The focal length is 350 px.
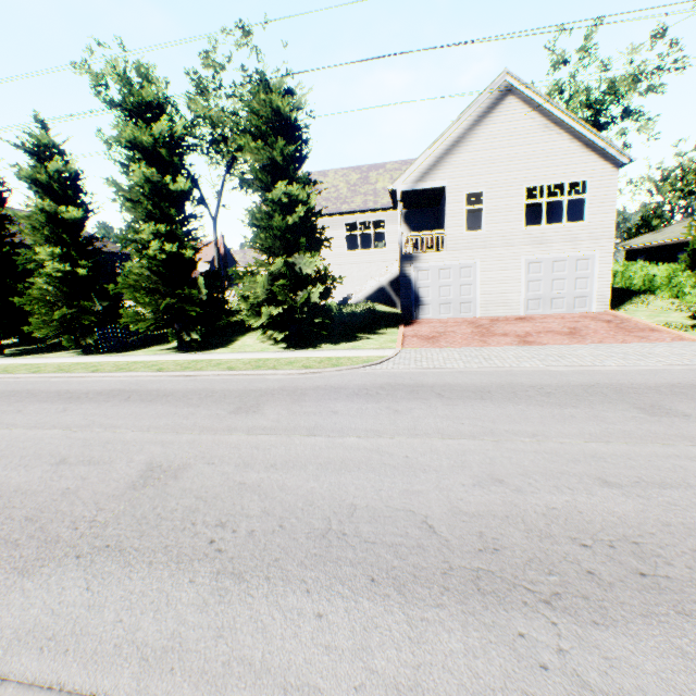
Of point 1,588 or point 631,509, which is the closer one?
point 1,588

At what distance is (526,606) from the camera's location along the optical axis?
2.76 metres

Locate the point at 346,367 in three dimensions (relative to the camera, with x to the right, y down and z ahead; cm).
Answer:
(-5, 59, 1077)

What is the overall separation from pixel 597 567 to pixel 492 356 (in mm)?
8581

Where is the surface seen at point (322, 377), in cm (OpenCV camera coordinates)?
(-74, 86, 1002)

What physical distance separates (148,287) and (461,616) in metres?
17.2

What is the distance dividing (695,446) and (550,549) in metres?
3.53

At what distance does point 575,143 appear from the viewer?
16250 mm

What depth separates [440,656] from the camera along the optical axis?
2.43 m

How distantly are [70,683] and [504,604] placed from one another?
3.21 metres

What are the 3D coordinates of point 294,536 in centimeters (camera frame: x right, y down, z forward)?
(-57, 200, 369)

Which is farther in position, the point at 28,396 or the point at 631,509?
the point at 28,396

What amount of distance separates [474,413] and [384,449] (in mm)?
2226

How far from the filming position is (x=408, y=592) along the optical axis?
295 cm

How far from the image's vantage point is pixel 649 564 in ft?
10.1

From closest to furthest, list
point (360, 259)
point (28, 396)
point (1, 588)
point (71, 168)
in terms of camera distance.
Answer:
point (1, 588) → point (28, 396) → point (71, 168) → point (360, 259)

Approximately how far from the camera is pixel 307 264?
1382 centimetres

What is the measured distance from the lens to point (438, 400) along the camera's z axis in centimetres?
749

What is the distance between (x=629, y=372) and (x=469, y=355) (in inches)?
163

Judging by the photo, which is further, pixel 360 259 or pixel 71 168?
pixel 360 259

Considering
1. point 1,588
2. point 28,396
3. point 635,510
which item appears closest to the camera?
point 1,588

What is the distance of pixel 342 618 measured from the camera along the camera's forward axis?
9.04 ft

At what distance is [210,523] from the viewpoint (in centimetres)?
398
